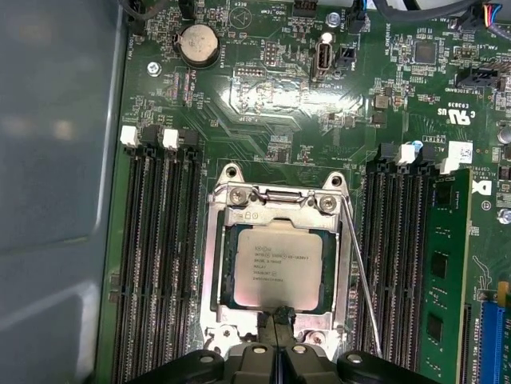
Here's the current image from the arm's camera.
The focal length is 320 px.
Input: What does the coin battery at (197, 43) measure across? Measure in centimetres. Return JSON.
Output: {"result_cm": 2.2}
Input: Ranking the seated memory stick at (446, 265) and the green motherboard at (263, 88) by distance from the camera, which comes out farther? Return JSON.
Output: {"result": "green motherboard"}
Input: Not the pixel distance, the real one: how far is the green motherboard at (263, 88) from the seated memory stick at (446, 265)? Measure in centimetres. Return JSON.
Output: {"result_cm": 12.7}
